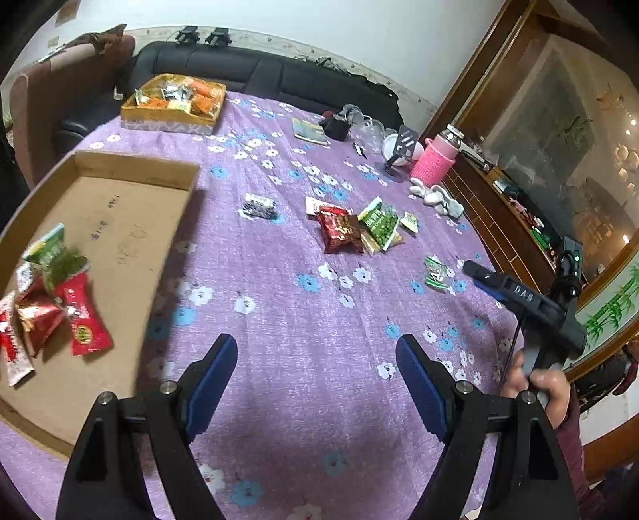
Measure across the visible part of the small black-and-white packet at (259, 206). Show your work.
Physical span ≈ 3.9 cm
Edges: (242, 204), (276, 209)
Span in the image = sqrt((276 - 242)^2 + (209 - 204)^2) = 34 px
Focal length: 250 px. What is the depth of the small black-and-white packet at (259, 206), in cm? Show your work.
Distance = focal length * physical span / span in the image = 250 * 3.9 / 34 = 28.7 cm
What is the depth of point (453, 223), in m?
0.488
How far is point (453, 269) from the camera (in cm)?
38.0
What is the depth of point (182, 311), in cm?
17.7
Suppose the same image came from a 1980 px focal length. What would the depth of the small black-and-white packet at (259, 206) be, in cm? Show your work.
Distance = focal length * physical span / span in the image = 1980 * 3.9 / 34 = 227.1 cm
